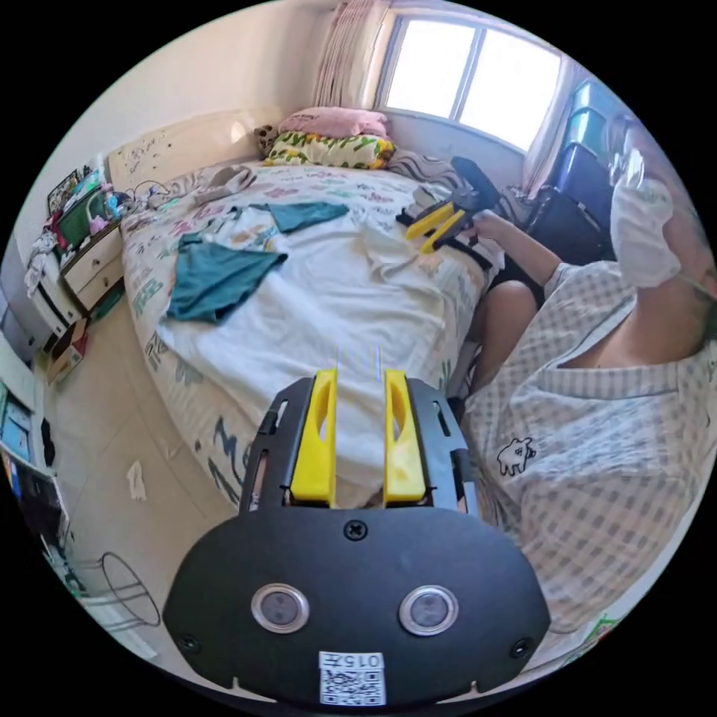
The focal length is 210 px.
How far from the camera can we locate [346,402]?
0.224 meters

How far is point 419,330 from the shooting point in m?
0.298

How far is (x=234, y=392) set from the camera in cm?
20.0

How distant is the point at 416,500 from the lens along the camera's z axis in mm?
59

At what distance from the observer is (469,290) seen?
0.419m

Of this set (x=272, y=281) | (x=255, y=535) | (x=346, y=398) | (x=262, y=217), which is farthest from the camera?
(x=262, y=217)

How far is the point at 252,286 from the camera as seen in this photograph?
0.287 meters

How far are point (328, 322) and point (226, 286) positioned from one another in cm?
18.8

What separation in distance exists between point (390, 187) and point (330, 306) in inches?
35.25

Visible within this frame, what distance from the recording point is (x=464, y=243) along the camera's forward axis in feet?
1.552

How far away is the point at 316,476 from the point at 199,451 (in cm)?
21.8

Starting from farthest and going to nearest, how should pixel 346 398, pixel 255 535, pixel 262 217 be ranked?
pixel 262 217 > pixel 346 398 > pixel 255 535

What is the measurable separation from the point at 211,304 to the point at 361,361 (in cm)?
23.9

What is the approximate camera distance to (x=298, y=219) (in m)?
0.432

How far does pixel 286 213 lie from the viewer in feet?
1.479

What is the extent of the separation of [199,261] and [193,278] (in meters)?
0.064

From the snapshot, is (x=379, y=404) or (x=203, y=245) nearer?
(x=379, y=404)

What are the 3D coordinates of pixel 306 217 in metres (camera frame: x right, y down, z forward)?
(-0.139, -0.373, 0.440)

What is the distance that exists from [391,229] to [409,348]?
0.393m

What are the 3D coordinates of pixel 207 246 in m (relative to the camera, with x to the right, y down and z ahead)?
(-0.347, -0.266, 0.347)

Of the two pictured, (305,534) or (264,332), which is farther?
(264,332)

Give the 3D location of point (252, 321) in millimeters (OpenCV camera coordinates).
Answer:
(-144, -58, 251)

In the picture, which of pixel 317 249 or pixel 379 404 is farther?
pixel 317 249
